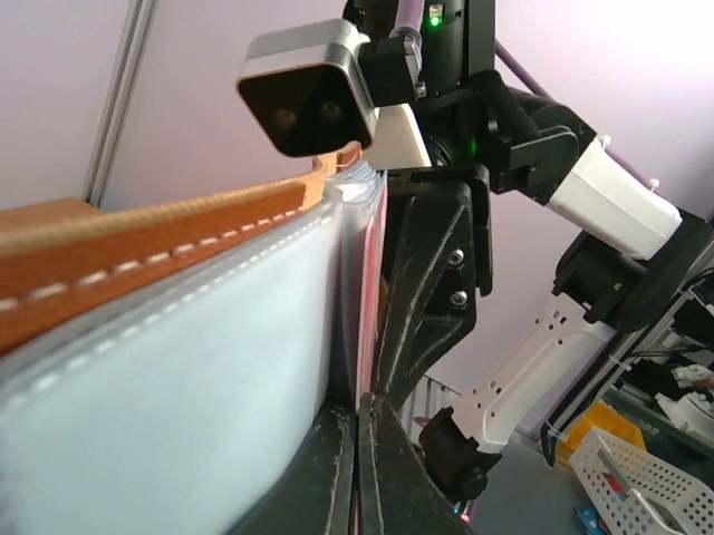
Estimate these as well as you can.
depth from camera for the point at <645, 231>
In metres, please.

0.370 metres.

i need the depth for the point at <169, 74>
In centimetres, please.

77.5 centimetres.

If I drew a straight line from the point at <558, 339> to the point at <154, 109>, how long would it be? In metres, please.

0.768 metres.

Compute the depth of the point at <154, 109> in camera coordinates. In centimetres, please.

80.0 centimetres.

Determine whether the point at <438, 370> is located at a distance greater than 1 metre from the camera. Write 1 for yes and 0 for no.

0

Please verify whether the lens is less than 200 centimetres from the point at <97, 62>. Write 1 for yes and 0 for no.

1

